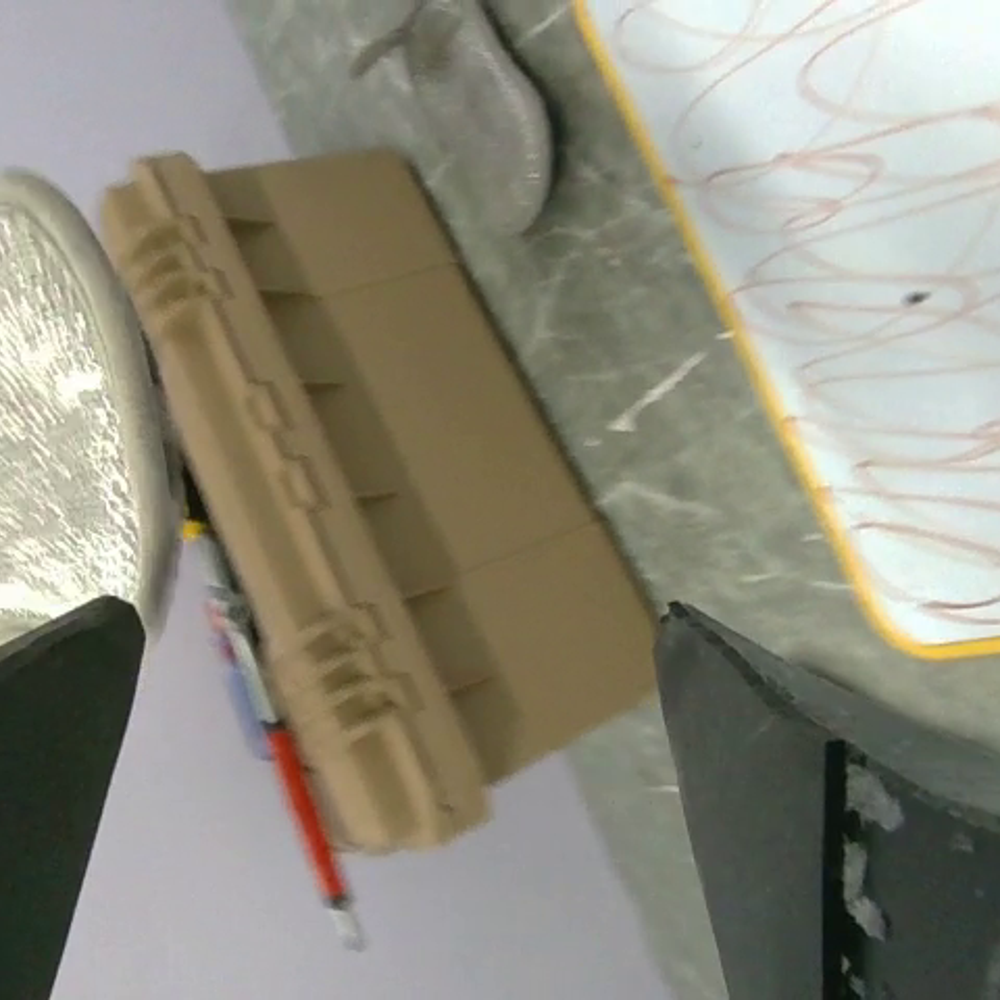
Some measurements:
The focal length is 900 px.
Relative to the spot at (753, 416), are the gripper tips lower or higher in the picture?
The gripper tips are lower in the picture.
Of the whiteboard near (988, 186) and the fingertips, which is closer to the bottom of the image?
The fingertips are nearer the bottom of the image than the whiteboard near (988, 186).
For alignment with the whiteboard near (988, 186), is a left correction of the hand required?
no
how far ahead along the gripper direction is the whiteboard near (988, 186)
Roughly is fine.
Around 18 cm forward.
